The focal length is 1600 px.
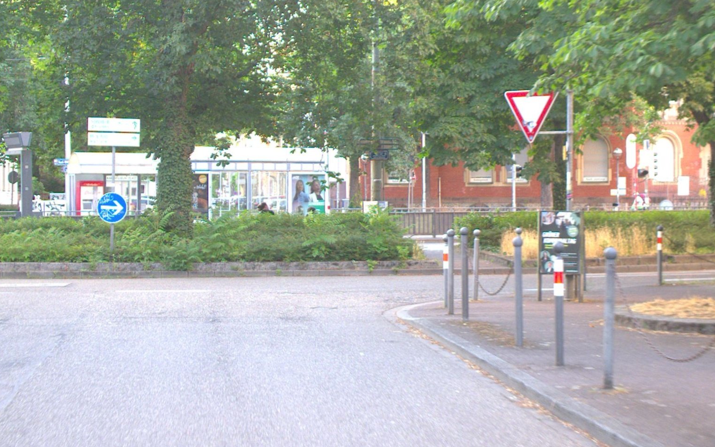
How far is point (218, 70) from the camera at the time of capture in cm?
3581

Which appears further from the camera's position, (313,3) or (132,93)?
(132,93)

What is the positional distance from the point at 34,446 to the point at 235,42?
75.0 ft

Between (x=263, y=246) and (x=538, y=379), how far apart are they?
62.7 feet

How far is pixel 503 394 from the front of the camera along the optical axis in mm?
12300

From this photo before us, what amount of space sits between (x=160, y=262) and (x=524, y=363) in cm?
1799

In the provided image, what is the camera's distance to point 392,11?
3648 centimetres

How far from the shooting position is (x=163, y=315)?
18966 millimetres

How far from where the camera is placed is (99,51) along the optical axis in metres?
32.0

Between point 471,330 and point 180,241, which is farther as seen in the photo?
point 180,241

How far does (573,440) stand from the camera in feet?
33.3

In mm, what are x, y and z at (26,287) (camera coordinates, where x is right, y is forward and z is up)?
(-5226, 25196, -1004)

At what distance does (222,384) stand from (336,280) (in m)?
14.1

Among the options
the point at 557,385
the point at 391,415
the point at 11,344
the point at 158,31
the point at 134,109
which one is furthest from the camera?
the point at 158,31

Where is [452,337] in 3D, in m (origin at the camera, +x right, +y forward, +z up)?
(0.99, 16.66, -1.17)

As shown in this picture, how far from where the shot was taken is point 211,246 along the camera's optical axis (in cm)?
3129

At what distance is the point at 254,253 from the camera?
31.4m

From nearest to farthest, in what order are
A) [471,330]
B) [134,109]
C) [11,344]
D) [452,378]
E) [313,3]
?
[452,378] → [11,344] → [471,330] → [313,3] → [134,109]

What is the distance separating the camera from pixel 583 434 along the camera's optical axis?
10.4m

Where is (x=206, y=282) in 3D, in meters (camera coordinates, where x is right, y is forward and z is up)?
(-2.50, 26.38, -0.97)

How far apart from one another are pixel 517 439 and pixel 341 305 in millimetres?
11032

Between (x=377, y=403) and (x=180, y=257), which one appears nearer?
(x=377, y=403)

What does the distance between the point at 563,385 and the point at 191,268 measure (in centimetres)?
1908
